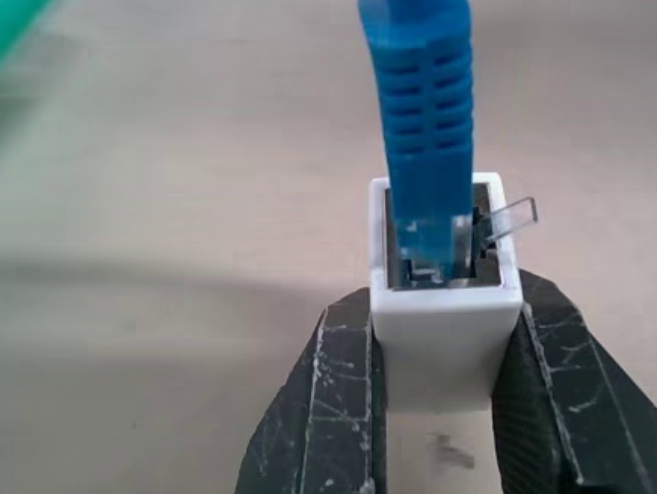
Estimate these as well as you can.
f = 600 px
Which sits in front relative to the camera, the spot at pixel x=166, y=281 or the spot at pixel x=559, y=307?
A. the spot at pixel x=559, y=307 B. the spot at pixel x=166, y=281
A.
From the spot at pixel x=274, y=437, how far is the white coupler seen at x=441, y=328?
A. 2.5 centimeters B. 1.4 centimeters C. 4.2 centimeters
A.
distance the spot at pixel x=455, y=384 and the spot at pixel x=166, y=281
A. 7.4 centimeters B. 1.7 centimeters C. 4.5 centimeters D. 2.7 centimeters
A.
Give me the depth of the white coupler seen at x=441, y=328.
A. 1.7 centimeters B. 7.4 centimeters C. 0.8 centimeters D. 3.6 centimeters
B.
